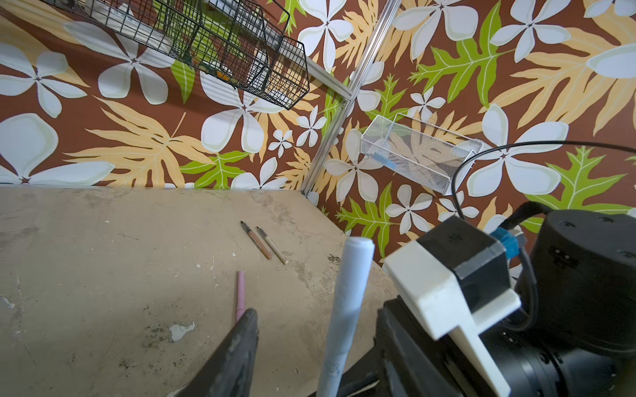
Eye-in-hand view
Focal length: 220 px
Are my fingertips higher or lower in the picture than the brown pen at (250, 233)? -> Lower
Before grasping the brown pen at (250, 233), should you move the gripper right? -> No
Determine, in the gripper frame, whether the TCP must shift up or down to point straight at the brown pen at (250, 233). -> Down
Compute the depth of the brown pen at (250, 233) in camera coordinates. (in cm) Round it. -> ~51 cm
